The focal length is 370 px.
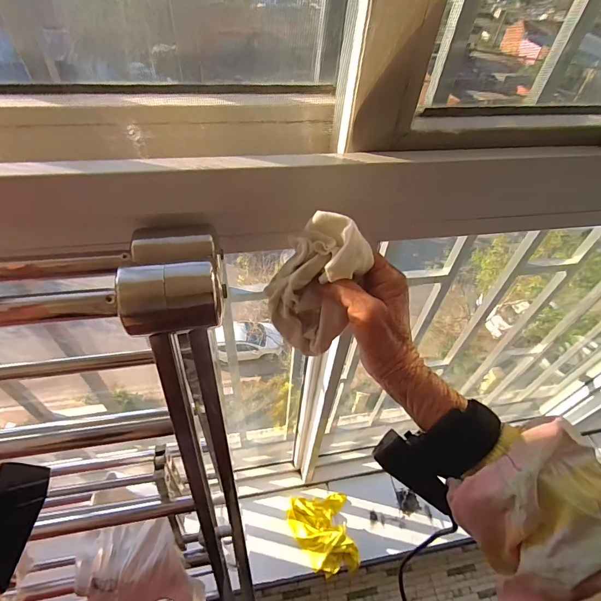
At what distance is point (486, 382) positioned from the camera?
4.245 ft

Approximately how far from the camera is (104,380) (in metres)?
0.812

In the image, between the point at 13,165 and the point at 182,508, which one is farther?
the point at 182,508

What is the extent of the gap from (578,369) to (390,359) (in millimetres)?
1236

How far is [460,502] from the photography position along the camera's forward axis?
9.95 inches

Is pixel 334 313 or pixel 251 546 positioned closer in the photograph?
pixel 334 313

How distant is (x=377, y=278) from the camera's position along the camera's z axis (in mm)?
301

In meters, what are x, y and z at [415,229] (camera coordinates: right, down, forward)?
(0.120, -0.074, 0.386)

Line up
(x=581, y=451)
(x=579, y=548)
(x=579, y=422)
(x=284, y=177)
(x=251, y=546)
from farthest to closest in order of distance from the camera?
1. (x=579, y=422)
2. (x=251, y=546)
3. (x=284, y=177)
4. (x=581, y=451)
5. (x=579, y=548)

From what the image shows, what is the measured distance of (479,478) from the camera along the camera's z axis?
0.245m

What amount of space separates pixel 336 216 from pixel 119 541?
51.4cm

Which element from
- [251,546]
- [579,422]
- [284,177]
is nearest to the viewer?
[284,177]

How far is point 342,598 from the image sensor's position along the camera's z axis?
3.365 ft

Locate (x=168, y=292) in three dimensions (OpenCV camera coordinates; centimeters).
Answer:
(-8.8, -0.6, 24.6)

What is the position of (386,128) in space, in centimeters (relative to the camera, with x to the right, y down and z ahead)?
(7.2, -14.4, 30.9)

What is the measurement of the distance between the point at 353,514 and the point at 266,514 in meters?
0.248

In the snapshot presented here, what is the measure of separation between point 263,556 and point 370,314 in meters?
0.968

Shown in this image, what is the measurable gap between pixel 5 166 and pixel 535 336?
1.252 metres

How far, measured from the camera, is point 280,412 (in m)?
1.189

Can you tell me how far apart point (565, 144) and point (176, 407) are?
0.439m

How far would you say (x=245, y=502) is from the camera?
1046 millimetres

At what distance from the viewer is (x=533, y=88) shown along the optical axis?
459mm

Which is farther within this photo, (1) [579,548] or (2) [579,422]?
(2) [579,422]
